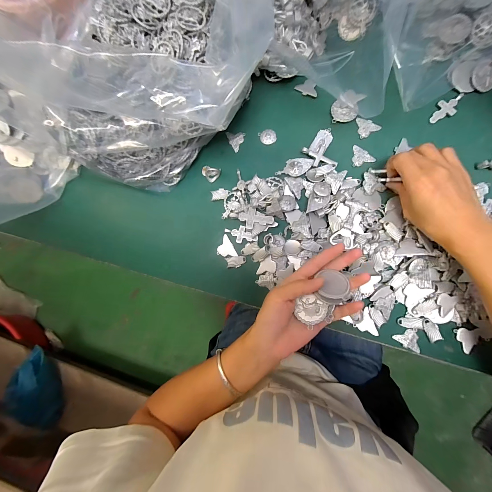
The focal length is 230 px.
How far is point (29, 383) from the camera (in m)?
0.788
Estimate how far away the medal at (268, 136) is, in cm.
35.0
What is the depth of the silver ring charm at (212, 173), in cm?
35.4
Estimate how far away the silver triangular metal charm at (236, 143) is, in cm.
35.6
